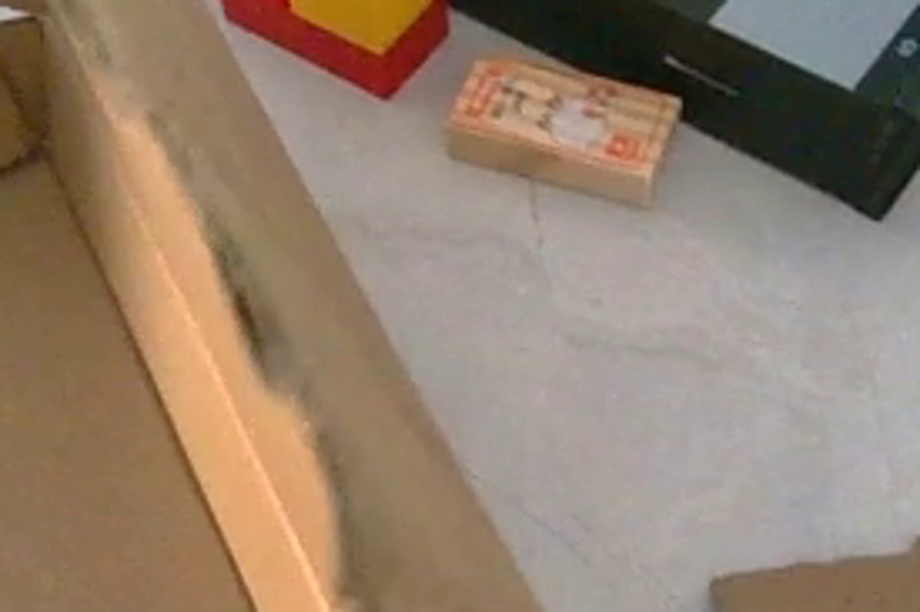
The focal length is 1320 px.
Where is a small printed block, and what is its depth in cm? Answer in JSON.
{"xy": [573, 132], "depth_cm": 35.6}
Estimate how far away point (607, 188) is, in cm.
35.9
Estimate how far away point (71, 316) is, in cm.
34.9
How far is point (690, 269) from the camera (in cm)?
35.0
